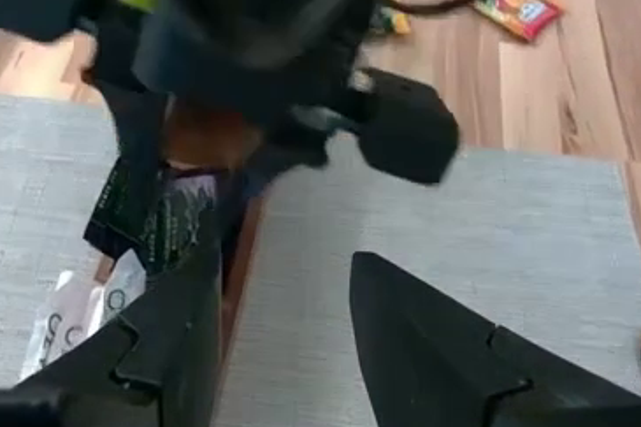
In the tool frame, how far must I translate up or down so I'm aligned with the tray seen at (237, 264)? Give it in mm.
down by 113 mm
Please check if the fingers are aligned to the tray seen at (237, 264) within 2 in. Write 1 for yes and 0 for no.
0
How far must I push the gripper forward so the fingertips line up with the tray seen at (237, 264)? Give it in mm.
217 mm
